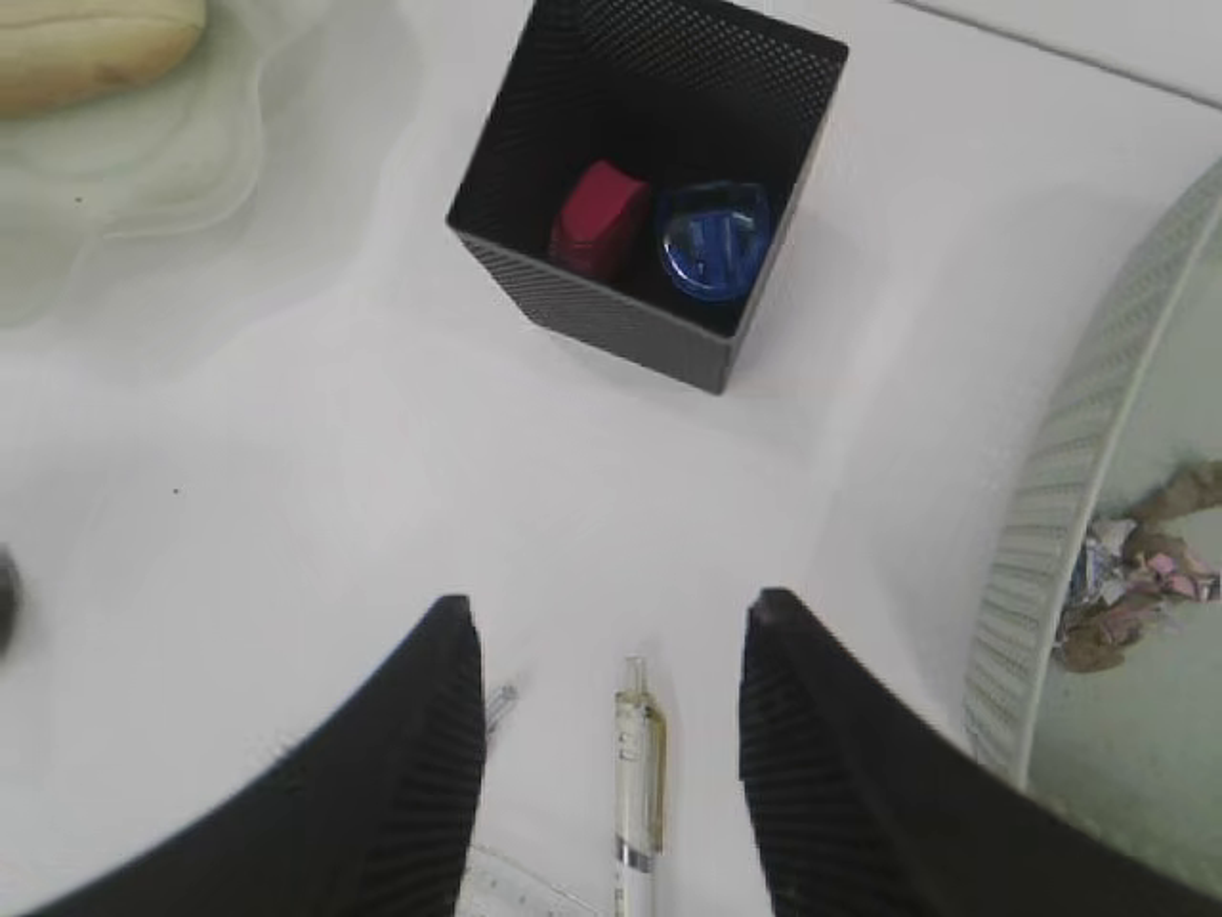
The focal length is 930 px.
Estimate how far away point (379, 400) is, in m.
0.324
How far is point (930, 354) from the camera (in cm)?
30.8
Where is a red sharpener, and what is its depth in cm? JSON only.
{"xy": [598, 218], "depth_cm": 27.8}
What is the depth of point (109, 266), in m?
0.336
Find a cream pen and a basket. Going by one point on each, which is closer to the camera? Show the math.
Cream pen: at (638, 780), depth ≈ 29.9 cm
Basket: at (1072, 507), depth ≈ 22.1 cm
Compare the depths: 22.1 < 29.9
Answer: basket
